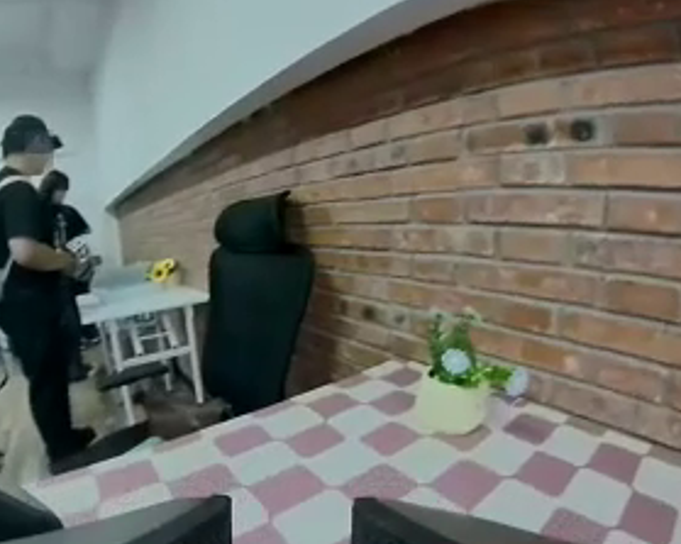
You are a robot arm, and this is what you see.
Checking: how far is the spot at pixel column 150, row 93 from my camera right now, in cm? Approx. 164.0cm
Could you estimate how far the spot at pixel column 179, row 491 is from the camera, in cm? Approx. 38.2cm
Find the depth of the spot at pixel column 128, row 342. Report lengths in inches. Approx. 59.0in
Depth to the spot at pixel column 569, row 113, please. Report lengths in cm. Approx. 51.0cm
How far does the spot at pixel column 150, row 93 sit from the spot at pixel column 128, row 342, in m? Approx. 1.247m
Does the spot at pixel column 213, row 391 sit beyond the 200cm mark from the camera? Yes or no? No
